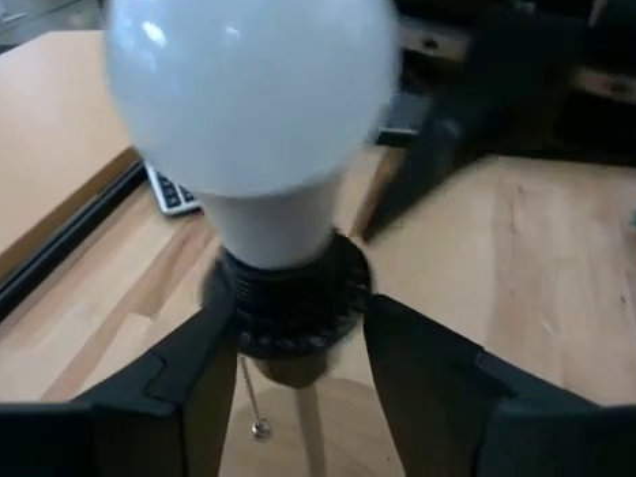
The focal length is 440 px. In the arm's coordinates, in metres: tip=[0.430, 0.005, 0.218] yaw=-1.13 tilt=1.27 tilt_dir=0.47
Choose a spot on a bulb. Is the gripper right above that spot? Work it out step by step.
Bulb: pixel (245, 97)
Spot straight below the gripper: (303, 311)
Offset right in the image: about -0.006 m
Offset up in the image: about -0.008 m, ignoring height (the point only appears above the landing spot because of the viewpoint)
Image right, in the arm's axes = (cos(yaw), sin(yaw)) = (cos(-1.13), sin(-1.13)) = (0.427, -0.904)
Image up, in the arm's axes = (-sin(yaw), cos(yaw)) = (0.904, 0.427)
Move = offset right * image right + offset up * image up = -0.006 * (0.427, -0.904) + (-0.008) * (0.904, 0.427) = (-0.010, 0.002) m
Goal = tip + move = (0.430, 0.005) + (-0.010, 0.002) = (0.420, 0.007) m
Distance to move = sqrt((-0.010)^2 + 0.002^2) = 0.010 m
Lined up (within 0.02 m)? 0.010 < 0.02, so yes
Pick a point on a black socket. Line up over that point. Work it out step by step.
Black socket: pixel (293, 293)
Spot straight below the gripper: (303, 311)
Offset right in the image: about -0.002 m
Offset up in the image: about -0.001 m
Image right, in the arm's axes = (cos(yaw), sin(yaw)) = (cos(-1.13), sin(-1.13)) = (0.427, -0.904)
Image up, in the arm's axes = (-sin(yaw), cos(yaw)) = (0.904, 0.427)
Move = offset right * image right + offset up * image up = -0.002 * (0.427, -0.904) + (-0.001) * (0.904, 0.427) = (-0.002, 0.001) m
Goal = tip + move = (0.430, 0.005) + (-0.002, 0.001) = (0.428, 0.006) m
Distance to move = sqrt((-0.002)^2 + 0.001^2) = 0.002 m
Lined up to begin with (within 0.02 m)? 0.002 < 0.02, so yes
